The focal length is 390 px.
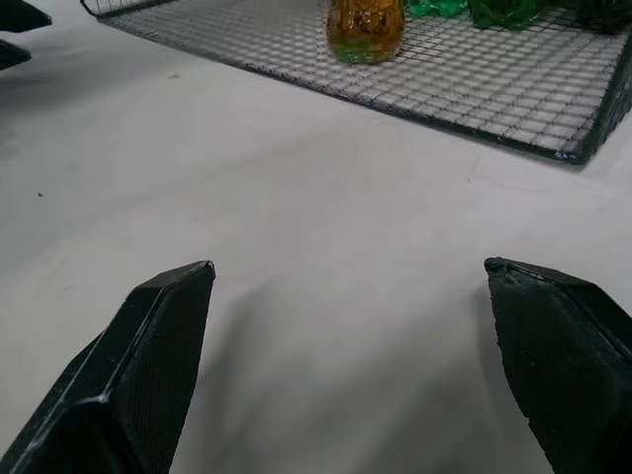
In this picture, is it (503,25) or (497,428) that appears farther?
(503,25)

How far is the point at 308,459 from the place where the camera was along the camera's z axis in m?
0.092

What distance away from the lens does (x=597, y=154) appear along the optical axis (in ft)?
0.544

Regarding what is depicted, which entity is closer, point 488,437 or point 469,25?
point 488,437

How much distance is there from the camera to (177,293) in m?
0.079

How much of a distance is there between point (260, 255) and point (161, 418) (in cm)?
7.8

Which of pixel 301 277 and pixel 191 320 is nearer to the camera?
pixel 191 320

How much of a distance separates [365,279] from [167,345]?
0.238 feet

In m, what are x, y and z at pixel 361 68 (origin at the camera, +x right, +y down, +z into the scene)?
(0.032, -0.113, 0.261)

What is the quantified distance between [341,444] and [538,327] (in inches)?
2.07

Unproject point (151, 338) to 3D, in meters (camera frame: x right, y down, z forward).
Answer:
(-0.028, 0.017, 0.067)

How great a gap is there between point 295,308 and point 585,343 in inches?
3.06

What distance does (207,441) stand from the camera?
0.096 m

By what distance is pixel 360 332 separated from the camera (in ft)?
0.377

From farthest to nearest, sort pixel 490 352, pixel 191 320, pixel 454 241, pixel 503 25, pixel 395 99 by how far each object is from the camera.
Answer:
pixel 503 25 → pixel 395 99 → pixel 454 241 → pixel 490 352 → pixel 191 320

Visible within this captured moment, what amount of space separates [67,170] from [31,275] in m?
0.076

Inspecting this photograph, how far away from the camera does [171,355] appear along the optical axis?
73 millimetres

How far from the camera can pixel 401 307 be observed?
0.393ft

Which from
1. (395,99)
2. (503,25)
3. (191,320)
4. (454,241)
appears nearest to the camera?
(191,320)

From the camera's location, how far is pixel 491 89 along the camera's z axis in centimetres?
21.9

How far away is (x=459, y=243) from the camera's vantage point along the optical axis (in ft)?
0.446

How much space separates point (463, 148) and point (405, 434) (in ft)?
0.428

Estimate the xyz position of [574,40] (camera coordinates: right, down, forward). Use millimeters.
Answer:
(173, -131, 258)
